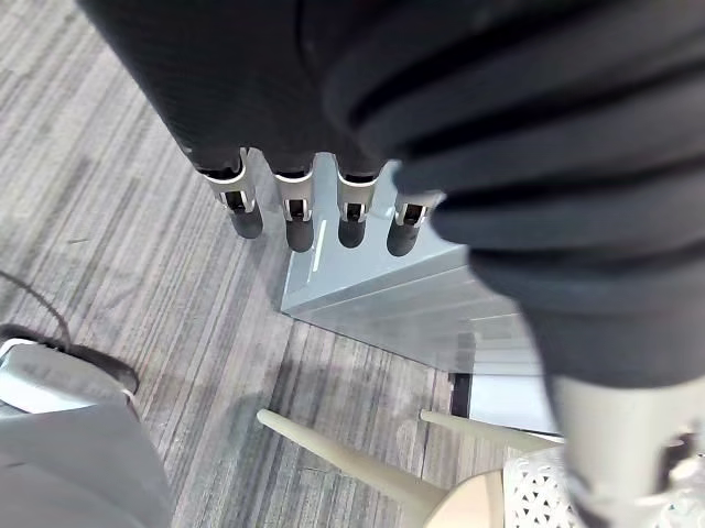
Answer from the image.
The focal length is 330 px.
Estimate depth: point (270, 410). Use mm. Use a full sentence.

The distance between the lens and point (270, 410) is 660 mm.

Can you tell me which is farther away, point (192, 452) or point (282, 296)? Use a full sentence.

Ranking point (192, 452) and point (282, 296) by depth, the farther comes out as point (282, 296).

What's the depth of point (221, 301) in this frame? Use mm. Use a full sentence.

Relative to the camera, point (221, 301) sits at a depth of 638 mm.

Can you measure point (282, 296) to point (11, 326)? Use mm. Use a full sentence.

Point (282, 296) and point (11, 326) are 407 mm apart.

